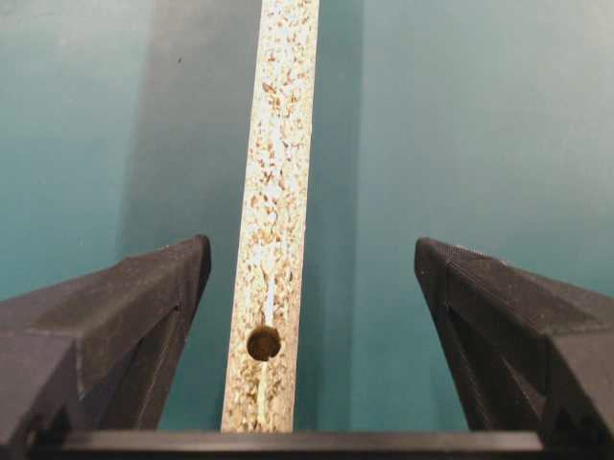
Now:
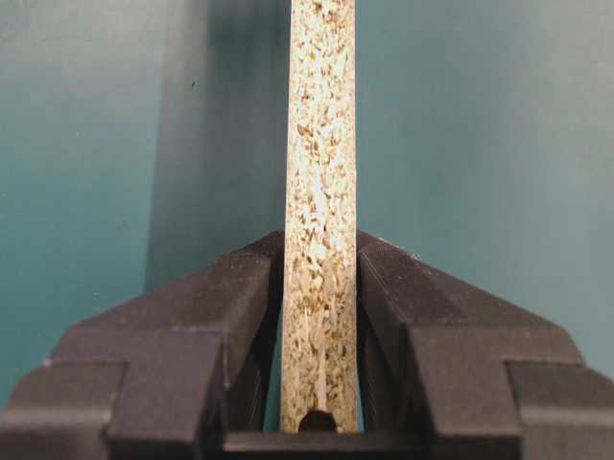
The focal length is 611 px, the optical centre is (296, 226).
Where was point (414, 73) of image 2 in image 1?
[383, 59]
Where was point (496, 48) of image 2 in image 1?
[458, 40]
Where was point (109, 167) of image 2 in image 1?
[98, 132]
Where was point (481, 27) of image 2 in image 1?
[445, 21]
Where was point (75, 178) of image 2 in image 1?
[65, 141]
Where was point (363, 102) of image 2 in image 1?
[334, 83]
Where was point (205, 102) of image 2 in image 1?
[190, 77]
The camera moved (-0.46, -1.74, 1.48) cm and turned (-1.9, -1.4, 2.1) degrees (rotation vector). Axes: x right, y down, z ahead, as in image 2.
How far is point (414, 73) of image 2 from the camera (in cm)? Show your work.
Match in image 1: (383, 59)
Lens distortion: small
Without the rotation = (383, 59) rotated by (1.9, 1.4, -2.1) degrees = (393, 33)
Shift in y = 33 - 73 = -40 px
Pixels from centre = 33 - 226 = -193 px
Depth = (focal length * move down - pixels from centre * move ahead) / shift = (611 * (-1.74) - (-193) * 1.48) / (-40) = (-1063.14 - (-285.64)) / (-40) = -777.5 / (-40) = 19.4 cm
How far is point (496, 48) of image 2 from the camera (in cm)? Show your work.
Match in image 1: (458, 40)
Lens distortion: small
Without the rotation = (458, 40) rotated by (1.9, 1.4, -2.1) degrees = (469, 10)
Shift in y = 10 - 48 = -38 px
Pixels from centre = 10 - 226 = -216 px
Depth = (focal length * move down - pixels from centre * move ahead) / shift = (611 * (-1.74) - (-216) * 1.48) / (-38) = (-1063.14 - (-319.68)) / (-38) = -743.46 / (-38) = 19.6 cm
